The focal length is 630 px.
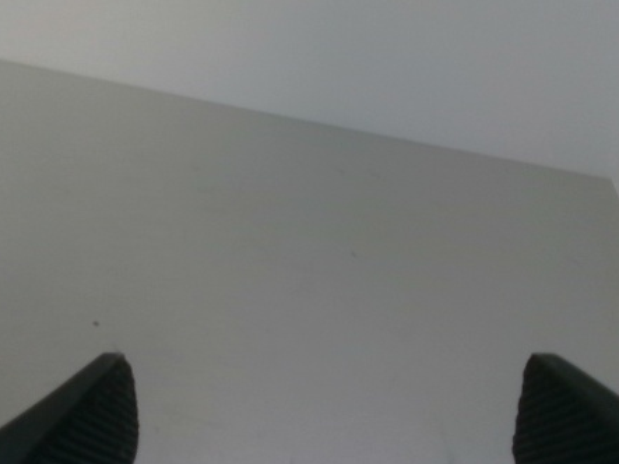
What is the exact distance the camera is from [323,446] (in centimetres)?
33.2

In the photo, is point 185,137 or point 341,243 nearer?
point 341,243

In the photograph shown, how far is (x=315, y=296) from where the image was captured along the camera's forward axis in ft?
1.400

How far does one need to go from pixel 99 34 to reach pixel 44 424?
62.2 centimetres

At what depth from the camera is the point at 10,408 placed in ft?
1.056

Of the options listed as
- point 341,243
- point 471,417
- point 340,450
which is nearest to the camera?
point 340,450

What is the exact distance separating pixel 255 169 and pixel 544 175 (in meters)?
0.285

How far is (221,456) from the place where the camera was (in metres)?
0.319

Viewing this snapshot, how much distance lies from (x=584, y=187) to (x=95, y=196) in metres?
0.446

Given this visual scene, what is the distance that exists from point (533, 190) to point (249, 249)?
28.9 centimetres

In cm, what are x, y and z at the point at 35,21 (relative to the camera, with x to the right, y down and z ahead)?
(-28.0, -21.5, 64.3)

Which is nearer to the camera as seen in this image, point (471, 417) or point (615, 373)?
point (471, 417)

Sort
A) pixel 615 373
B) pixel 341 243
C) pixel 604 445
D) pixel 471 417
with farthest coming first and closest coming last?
1. pixel 341 243
2. pixel 615 373
3. pixel 471 417
4. pixel 604 445

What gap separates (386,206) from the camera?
0.533 metres

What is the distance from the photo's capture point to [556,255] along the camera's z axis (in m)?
0.510

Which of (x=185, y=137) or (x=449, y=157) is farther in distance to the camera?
(x=449, y=157)

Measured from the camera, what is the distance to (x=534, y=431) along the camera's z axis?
11.2 centimetres

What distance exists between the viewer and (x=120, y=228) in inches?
17.94

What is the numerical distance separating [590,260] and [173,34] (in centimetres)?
43.6

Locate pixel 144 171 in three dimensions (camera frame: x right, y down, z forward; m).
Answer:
(-0.137, -0.051, 0.523)

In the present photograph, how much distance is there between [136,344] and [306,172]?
0.245m

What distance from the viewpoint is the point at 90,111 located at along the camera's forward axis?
0.592 meters

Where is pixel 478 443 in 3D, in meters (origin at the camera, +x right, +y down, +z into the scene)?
(0.092, 0.115, 0.349)
